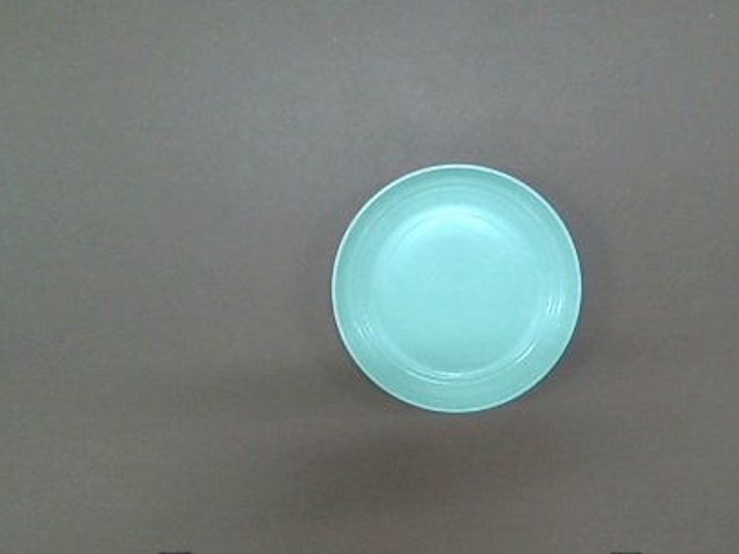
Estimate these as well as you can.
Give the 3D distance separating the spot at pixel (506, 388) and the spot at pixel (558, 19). 29.8 cm
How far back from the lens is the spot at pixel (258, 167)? 57.7 cm
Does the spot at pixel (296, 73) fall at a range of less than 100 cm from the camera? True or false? True
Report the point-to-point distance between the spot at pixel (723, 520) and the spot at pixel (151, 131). 58.5 cm
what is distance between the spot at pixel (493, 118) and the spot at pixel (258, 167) 19.3 cm
